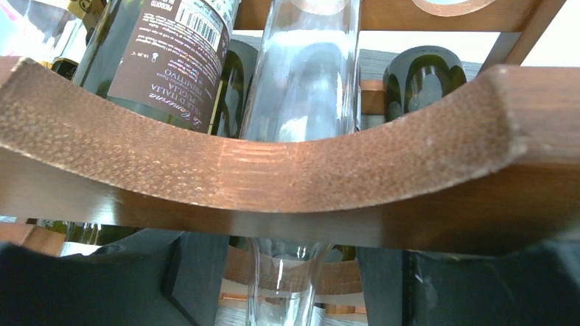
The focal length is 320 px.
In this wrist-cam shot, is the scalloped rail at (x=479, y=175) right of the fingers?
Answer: yes
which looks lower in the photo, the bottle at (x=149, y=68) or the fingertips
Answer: the fingertips
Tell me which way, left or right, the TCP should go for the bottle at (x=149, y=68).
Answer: left
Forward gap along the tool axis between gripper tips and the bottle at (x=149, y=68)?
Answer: 5.0 cm
